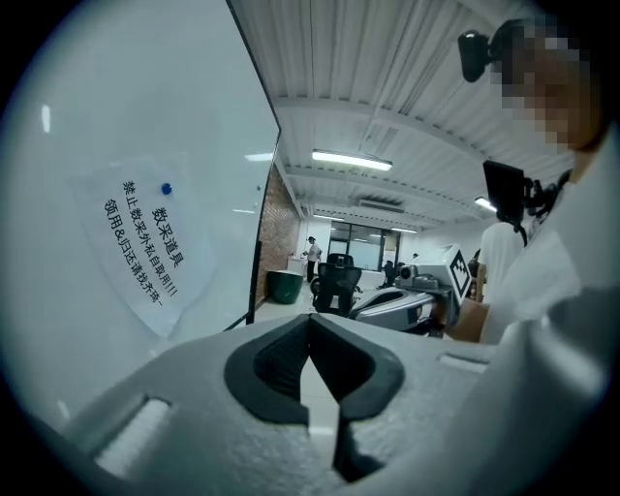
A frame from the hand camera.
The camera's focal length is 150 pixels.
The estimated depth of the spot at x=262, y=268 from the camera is 2.35 m.
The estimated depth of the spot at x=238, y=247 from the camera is 0.46 m.
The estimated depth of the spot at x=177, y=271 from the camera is 0.23 m.
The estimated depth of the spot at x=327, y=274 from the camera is 1.69 m.
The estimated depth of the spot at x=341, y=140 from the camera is 2.04 m.
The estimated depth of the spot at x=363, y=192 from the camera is 3.68 m.
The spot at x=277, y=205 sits 2.76 m from the camera.
